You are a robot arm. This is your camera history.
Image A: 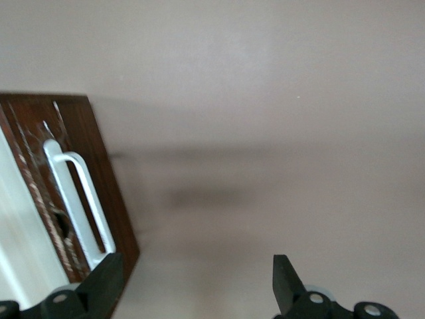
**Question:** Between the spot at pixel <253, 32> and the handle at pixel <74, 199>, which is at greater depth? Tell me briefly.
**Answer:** The spot at pixel <253, 32>.

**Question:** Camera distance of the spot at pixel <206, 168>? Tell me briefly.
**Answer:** 20.8 inches, roughly.

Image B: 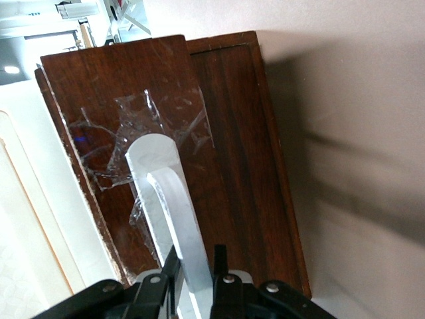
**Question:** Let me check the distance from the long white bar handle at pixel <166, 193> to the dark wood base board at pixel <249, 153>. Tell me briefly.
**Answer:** Roughly 6.5 inches.

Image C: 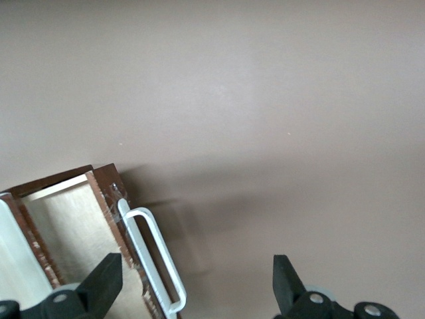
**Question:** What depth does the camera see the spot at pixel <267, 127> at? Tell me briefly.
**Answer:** Approximately 20.1 inches.

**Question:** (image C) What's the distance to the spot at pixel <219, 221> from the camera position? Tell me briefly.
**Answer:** Close to 21.6 inches.

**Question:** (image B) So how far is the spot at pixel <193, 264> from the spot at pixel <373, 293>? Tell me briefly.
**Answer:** approx 8.2 inches

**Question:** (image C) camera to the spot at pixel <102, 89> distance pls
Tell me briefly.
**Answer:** That's 19.5 inches.

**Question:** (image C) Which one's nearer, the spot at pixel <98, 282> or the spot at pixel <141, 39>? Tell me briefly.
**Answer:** It's the spot at pixel <98, 282>.

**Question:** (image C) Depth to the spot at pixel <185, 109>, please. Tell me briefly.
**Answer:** Looks like 19.8 inches.

